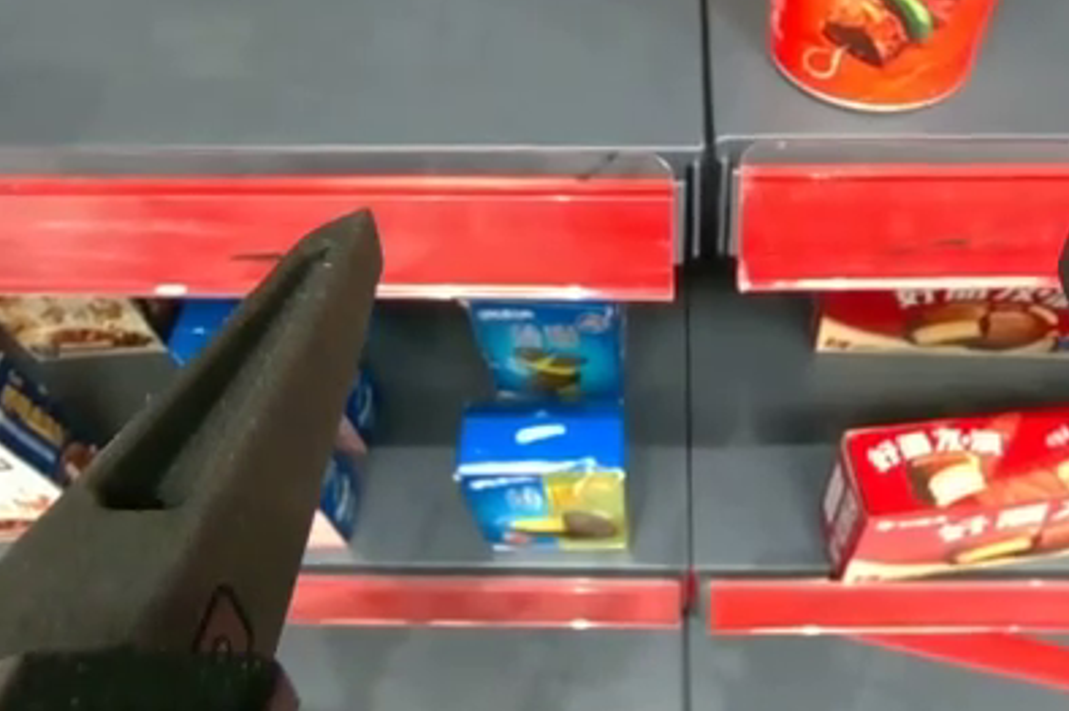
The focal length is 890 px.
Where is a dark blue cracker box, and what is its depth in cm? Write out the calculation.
Location: (538, 451)
Endpoints: (457, 478), (622, 474)
Apparent size = √((622 - 457)² + (478 - 474)²) = 165 px
Physical size ≈ 8.9 cm
Distance = focal length · physical size / apparent size = 890 · 8.9 / 165 = 48.0 cm
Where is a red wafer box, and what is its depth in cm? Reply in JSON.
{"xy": [959, 492], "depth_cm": 47.3}
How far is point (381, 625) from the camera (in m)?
0.581
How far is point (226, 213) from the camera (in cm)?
26.5
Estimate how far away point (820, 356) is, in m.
0.626
